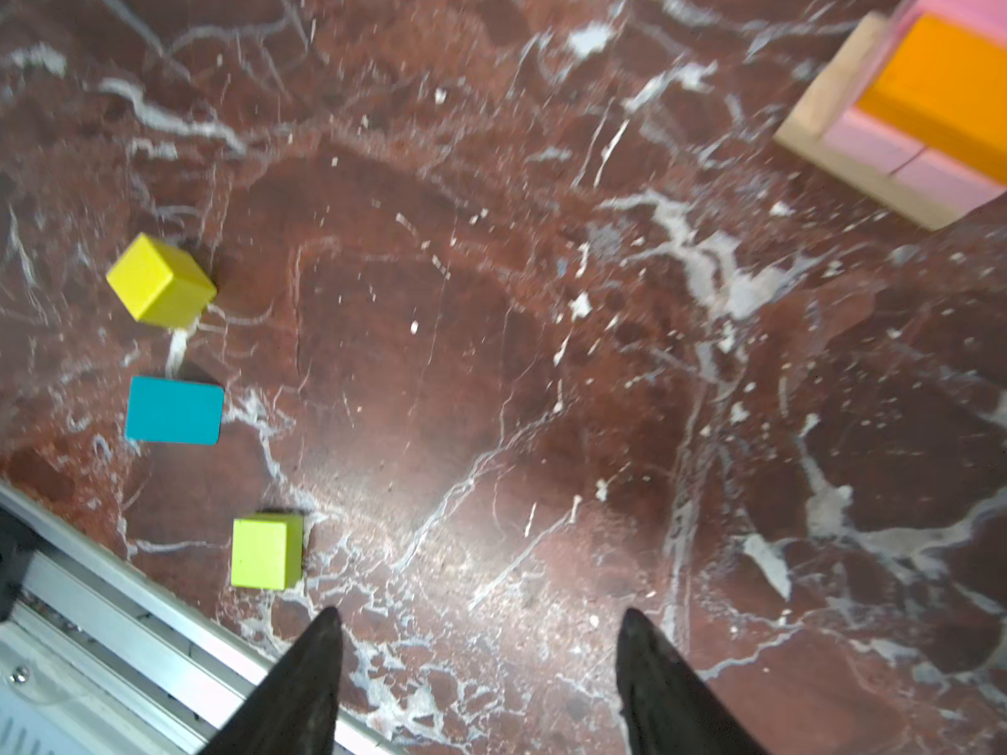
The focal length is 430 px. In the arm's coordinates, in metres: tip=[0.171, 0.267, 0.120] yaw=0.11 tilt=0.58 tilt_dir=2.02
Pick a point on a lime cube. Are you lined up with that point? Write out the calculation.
Lime cube: at (267, 551)
Going straight down, the gripper lands at: (521, 515)
Gap right in the picture: about -0.122 m
Gap up in the picture: about -0.019 m
Picture right, in the arm's axes = (cos(yaw), sin(yaw)) = (cos(0.11), sin(0.11)) = (0.994, 0.110)
Picture up, in the arm's axes = (-sin(yaw), cos(yaw)) = (-0.110, 0.994)
Move = gap right * picture right + gap up * picture up = -0.122 * (0.994, 0.110) + (-0.019) * (-0.110, 0.994) = (-0.119, -0.032) m
Target = tip + move = (0.171, 0.267) + (-0.119, -0.032) = (0.052, 0.235) m
Distance to move = sqrt((-0.119)^2 + (-0.032)^2) = 0.123 m
Lined up (within 0.02 m)? 0.123 >= 0.02, so no
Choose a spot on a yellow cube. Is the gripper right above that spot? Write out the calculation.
Yellow cube: at (161, 282)
Going straight down, the gripper lands at: (521, 515)
Gap right in the picture: about -0.174 m
Gap up in the picture: about 0.106 m
Picture right, in the arm's axes = (cos(yaw), sin(yaw)) = (cos(0.11), sin(0.11)) = (0.994, 0.110)
Picture up, in the arm's axes = (-sin(yaw), cos(yaw)) = (-0.110, 0.994)
Move = gap right * picture right + gap up * picture up = -0.174 * (0.994, 0.110) + 0.106 * (-0.110, 0.994) = (-0.185, 0.086) m
Target = tip + move = (0.171, 0.267) + (-0.185, 0.086) = (-0.014, 0.353) m
Distance to move = sqrt((-0.185)^2 + 0.086^2) = 0.204 m
Lined up (within 0.02 m)? 0.204 >= 0.02, so no
